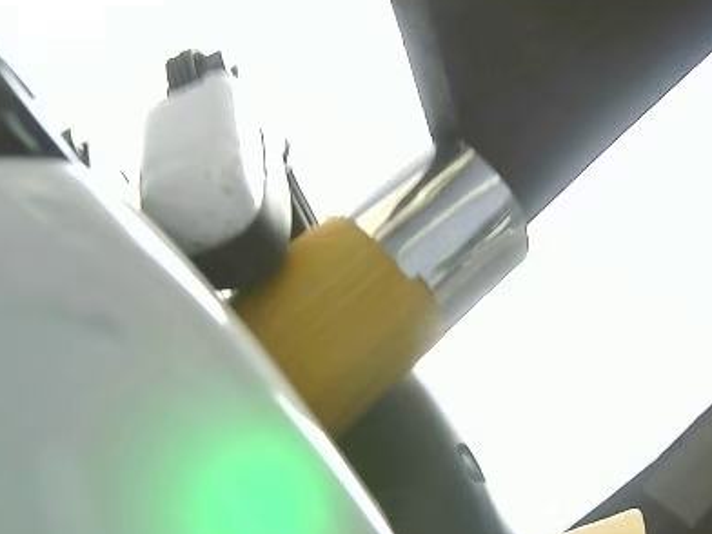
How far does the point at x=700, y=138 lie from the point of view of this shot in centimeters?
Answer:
43.0
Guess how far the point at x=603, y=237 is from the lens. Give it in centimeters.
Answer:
43.2
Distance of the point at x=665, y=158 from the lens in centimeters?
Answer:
42.3
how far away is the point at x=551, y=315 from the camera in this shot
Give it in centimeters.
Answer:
44.8
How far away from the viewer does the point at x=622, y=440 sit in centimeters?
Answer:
61.5
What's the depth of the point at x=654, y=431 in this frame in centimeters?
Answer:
64.8
